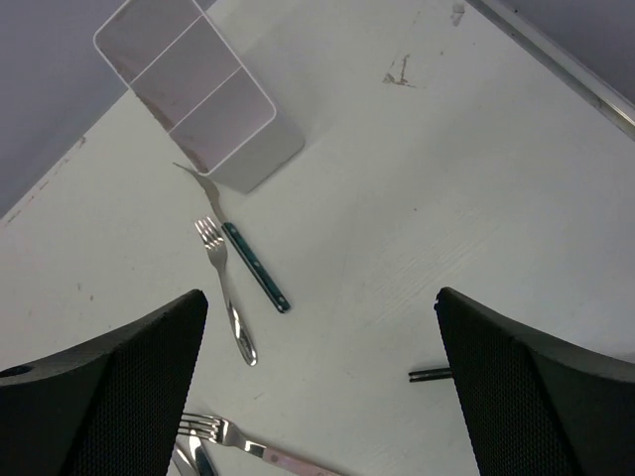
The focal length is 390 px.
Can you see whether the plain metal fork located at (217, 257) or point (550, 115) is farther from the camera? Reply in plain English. The plain metal fork located at (217, 257).
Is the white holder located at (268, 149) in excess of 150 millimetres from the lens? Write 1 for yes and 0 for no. 1
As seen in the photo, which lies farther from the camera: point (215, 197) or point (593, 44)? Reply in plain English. Point (215, 197) is deeper.
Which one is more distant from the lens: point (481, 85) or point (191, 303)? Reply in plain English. That would be point (481, 85).
